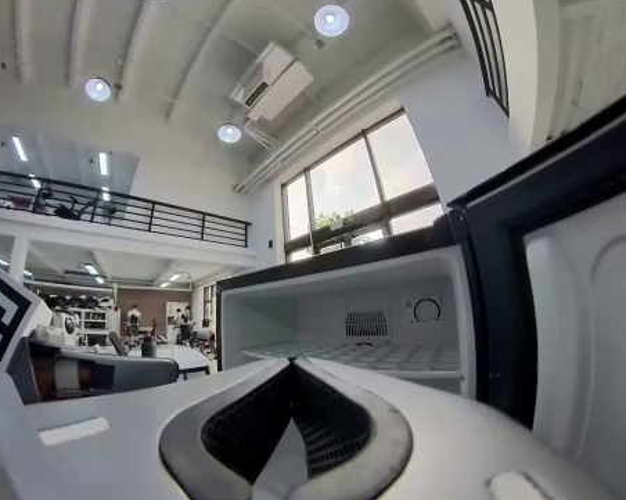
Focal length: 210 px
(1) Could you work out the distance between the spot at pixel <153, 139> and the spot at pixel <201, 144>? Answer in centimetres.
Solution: 129.6 cm
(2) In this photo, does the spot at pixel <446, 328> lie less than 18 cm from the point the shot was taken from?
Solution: no
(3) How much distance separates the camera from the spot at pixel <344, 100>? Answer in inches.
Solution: 131.5 in
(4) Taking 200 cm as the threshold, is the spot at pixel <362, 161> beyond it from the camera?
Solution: yes
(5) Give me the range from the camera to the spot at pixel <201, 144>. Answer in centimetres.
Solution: 485.0 cm
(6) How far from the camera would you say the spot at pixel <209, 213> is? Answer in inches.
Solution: 189.0 in
